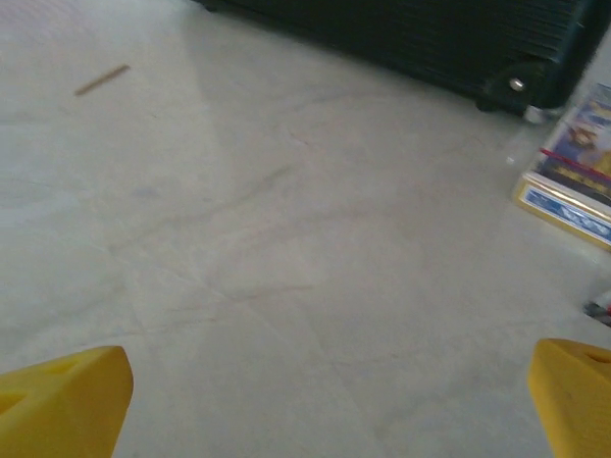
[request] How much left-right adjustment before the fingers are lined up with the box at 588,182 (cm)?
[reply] From here, 11.4 centimetres right.
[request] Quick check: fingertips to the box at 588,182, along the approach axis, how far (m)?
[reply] 0.094 metres or so.
